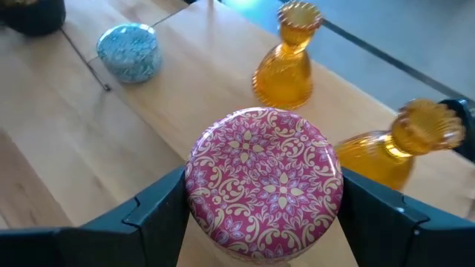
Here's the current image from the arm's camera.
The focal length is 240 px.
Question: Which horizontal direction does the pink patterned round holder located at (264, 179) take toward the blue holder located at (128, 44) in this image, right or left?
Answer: left

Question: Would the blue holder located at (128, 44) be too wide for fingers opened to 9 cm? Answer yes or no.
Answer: no

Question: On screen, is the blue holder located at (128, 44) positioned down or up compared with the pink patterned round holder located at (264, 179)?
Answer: up

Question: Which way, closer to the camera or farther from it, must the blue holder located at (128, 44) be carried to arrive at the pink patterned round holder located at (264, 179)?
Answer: closer

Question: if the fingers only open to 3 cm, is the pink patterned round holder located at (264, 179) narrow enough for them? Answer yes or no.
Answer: no

